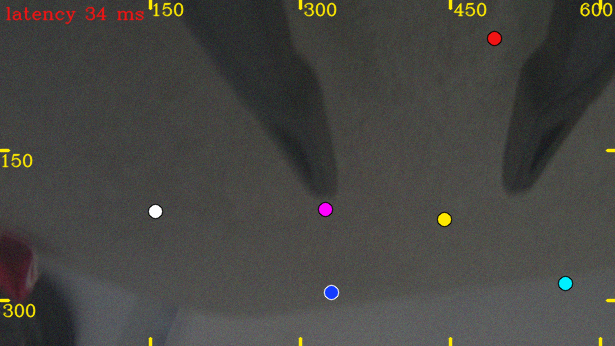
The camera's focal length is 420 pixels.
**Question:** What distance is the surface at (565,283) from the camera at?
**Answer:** 39.5 cm.

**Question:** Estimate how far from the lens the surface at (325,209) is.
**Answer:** 22.1 cm.

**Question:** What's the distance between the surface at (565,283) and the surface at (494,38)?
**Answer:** 38.6 cm.

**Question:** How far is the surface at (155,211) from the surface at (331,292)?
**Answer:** 16.1 cm.

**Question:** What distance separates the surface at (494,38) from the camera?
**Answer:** 11.6 cm.

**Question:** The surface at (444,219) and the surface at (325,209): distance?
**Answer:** 6.2 cm.

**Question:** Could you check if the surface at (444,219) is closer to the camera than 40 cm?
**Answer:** Yes.

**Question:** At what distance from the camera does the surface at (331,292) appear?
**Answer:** 36.1 cm.

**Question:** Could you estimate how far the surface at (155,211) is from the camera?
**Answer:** 27.4 cm.

